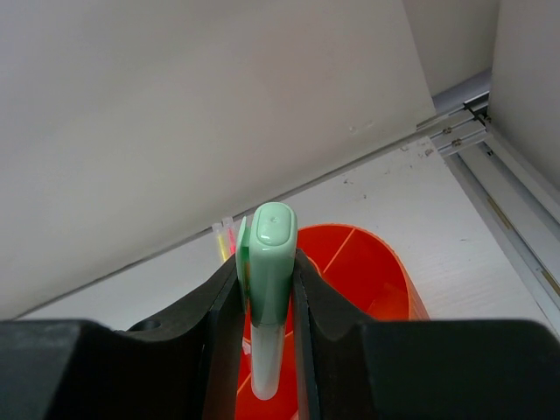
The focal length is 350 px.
1. Tell me the distance from the camera to point (547, 206).
303 mm
2. Tell me the distance from the camera to the pale green pen located at (270, 227).
108 mm
3. Tell me the distance from the camera to point (279, 260).
106 mm
4. Tell me the distance from the camera to point (99, 82).
404 mm
5. Tell me the distance from the camera to point (463, 220).
315 mm
